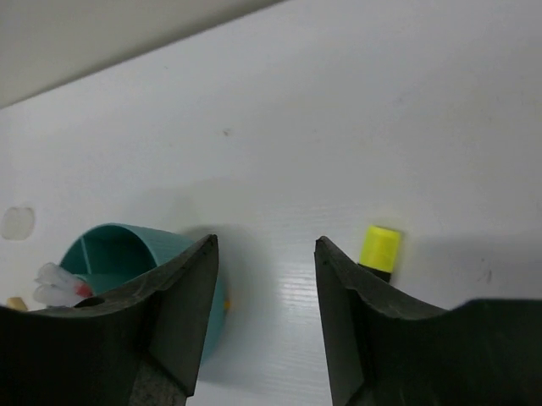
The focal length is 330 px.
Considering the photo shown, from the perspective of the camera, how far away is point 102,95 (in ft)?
1.592

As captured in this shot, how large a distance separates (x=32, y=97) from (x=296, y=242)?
57.1 cm

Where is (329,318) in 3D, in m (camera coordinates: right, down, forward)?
(0.017, 0.039, 0.108)

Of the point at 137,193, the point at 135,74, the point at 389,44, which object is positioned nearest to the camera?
the point at 389,44

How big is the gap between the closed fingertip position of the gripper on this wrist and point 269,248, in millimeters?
170

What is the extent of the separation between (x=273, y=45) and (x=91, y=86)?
1.032ft

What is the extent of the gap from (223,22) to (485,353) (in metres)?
0.459

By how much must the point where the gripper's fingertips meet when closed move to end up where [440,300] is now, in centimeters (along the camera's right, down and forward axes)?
(12.7, 5.6, 9.7)

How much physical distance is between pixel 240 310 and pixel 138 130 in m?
0.273

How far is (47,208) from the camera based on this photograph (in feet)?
1.618

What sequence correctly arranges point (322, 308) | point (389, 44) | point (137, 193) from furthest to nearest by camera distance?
point (137, 193) > point (389, 44) > point (322, 308)

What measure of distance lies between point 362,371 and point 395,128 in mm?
253

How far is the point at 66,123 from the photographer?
0.515m

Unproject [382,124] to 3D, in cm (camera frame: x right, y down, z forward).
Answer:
(9.1, -6.7, 29.1)

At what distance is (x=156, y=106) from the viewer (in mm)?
428

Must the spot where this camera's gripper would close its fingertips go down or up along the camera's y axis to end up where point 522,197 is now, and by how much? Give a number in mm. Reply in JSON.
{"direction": "up", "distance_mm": 21}

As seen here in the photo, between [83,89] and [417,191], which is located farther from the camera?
[83,89]

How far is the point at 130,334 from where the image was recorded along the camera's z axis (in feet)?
0.213

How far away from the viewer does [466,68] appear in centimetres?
26.9

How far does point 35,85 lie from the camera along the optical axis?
0.552 meters

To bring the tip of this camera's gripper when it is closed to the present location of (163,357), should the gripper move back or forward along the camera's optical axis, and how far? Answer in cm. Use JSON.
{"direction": "back", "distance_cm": 6.6}

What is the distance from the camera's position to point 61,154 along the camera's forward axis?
50.5cm

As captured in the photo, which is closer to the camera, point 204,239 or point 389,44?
point 204,239

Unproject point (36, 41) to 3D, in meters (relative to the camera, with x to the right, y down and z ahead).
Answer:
(-0.328, -0.216, 0.446)

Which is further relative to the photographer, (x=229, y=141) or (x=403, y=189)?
(x=229, y=141)

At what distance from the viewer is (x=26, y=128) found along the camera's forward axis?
0.568 meters

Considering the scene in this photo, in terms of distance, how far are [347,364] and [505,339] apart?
57 mm
